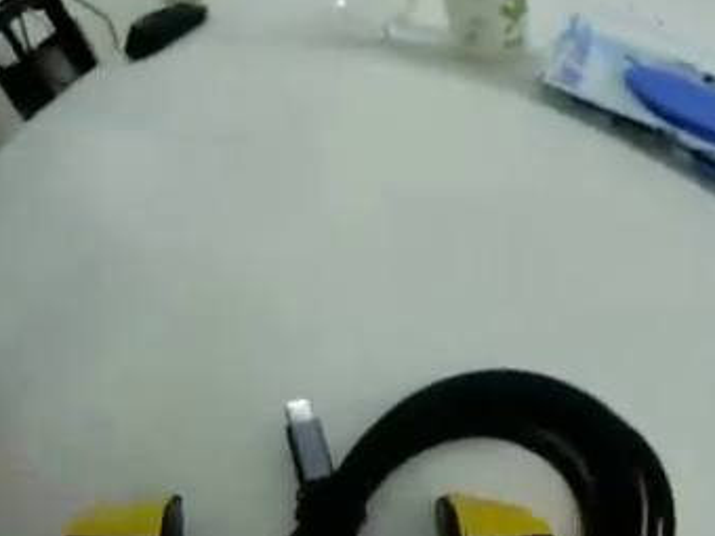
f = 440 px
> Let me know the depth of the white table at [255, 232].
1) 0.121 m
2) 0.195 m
2
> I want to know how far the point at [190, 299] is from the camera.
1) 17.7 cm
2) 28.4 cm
1
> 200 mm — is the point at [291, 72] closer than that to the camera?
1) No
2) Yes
1
